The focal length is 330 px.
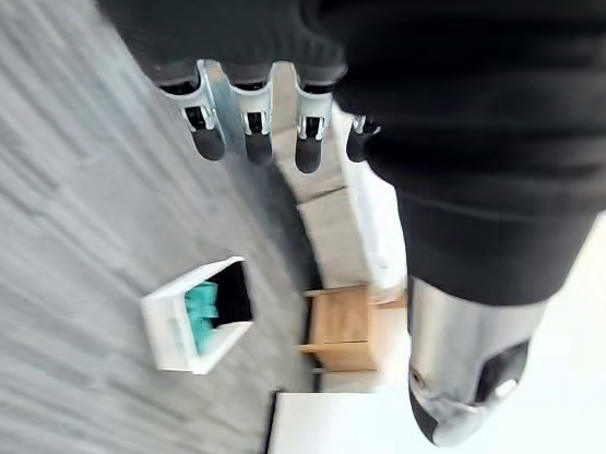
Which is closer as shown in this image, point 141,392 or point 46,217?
point 46,217

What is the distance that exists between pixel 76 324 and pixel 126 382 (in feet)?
0.685

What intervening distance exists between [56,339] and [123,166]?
1.498ft

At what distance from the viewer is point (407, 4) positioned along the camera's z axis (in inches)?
2.56

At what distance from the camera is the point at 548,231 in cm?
6.6

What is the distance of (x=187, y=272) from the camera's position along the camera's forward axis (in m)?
1.089

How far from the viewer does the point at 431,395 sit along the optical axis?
0.125 m

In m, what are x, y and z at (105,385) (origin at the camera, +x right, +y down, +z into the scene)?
(-0.477, 0.383, 0.789)

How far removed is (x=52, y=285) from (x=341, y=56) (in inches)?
33.69

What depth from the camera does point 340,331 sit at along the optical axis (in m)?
1.861

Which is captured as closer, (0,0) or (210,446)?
(0,0)

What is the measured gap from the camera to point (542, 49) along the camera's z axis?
0.208 feet

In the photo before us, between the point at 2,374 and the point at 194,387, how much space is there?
56.2 cm

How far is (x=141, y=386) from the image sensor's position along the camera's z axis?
87.9cm

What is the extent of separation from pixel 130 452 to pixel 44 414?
27.1 centimetres

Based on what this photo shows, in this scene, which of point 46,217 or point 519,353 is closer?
point 519,353

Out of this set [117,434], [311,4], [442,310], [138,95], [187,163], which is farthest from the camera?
[187,163]

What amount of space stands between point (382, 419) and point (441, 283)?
1.451 meters

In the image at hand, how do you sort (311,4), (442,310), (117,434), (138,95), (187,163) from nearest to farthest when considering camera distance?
(311,4) < (442,310) < (117,434) < (138,95) < (187,163)

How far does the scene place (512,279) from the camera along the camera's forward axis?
73 mm

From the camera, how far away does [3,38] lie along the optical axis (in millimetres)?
660

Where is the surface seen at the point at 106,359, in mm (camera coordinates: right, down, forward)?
(-481, 324, 799)

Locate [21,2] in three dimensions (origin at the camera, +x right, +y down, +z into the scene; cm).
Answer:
(-61.6, -49.0, 69.8)
